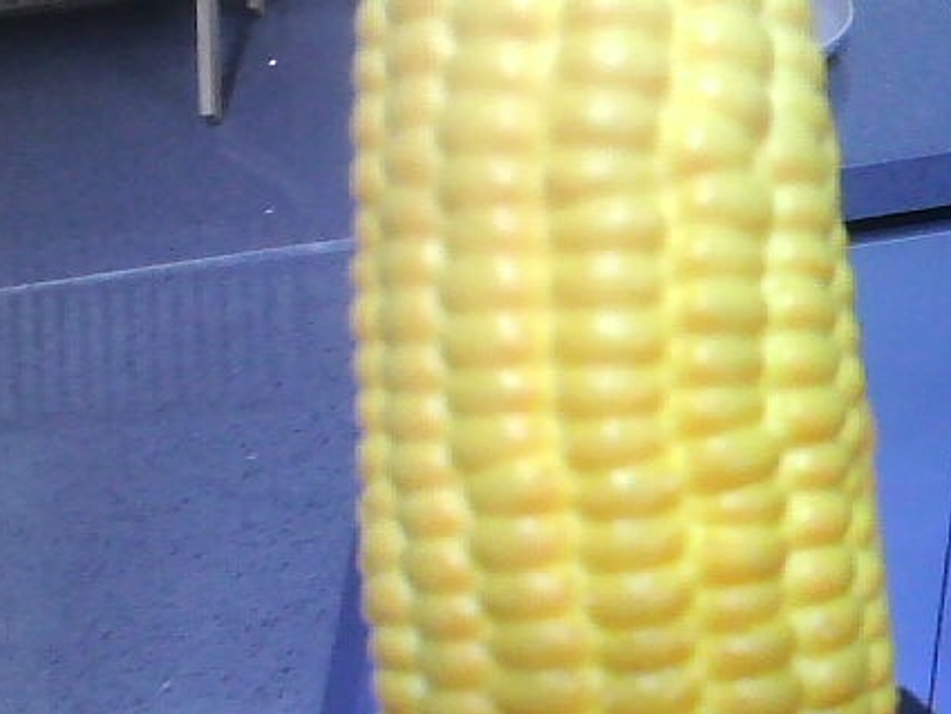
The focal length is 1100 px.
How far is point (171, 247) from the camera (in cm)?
72.5
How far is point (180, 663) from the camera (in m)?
0.465
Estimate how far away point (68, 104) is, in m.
0.917
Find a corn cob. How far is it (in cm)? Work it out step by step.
Location: (623, 580)
Endpoints: (363, 551), (875, 523)
Span in pixels = sqrt((875 - 363)^2 + (551 - 523)^2) = 513 px
Actual span: about 4.4 cm
Depth = focal length * actual span / span in pixels = 1100 * 4.4 / 513 = 9.4 cm
